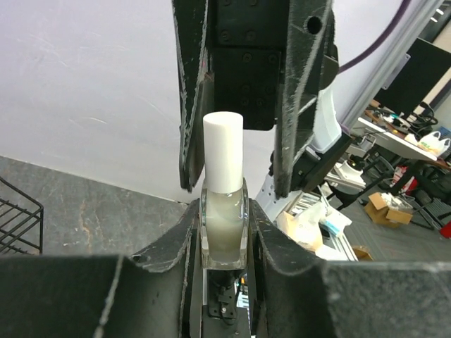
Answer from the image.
1. How wide should I open the fingers to get around the white cap? Tell me briefly.
About 15 mm.
2. How long would the white cap be if I held it up to a ruler? Tell me briefly.
Maybe 31 mm.
3. How far into the scene is the white cap, counting from the camera? Tell me briefly.
97 mm.
4. The basket at (27, 236) — depth? Answer in a sentence.
That's 595 mm.
